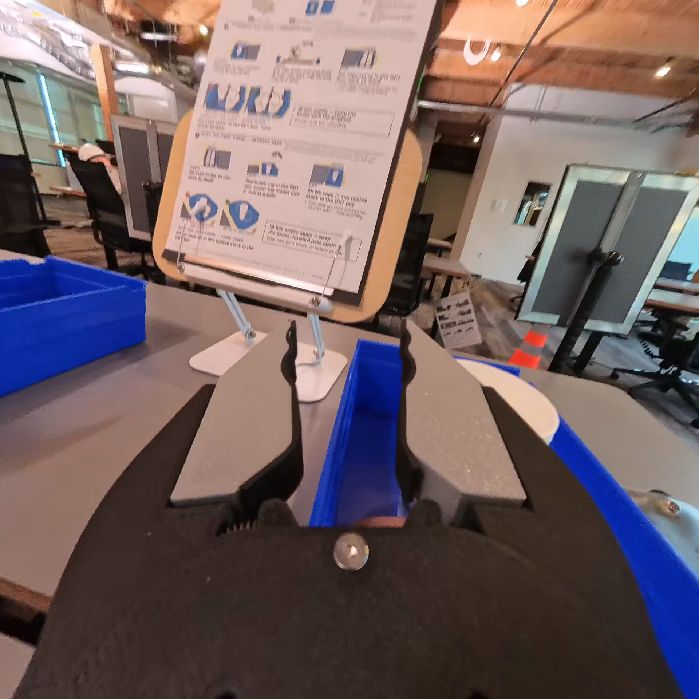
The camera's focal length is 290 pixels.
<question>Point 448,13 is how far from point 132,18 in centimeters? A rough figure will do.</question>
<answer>They're about 453 centimeters apart.</answer>
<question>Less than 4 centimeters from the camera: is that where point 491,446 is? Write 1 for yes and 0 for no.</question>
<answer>0</answer>
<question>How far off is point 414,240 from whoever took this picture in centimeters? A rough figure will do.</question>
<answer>179 centimeters from the camera.</answer>
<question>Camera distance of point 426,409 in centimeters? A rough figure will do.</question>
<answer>I'd estimate 8 centimeters.</answer>
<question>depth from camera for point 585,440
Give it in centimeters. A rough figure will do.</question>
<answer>Close to 43 centimeters.</answer>
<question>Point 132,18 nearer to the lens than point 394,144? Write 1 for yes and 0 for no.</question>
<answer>0</answer>
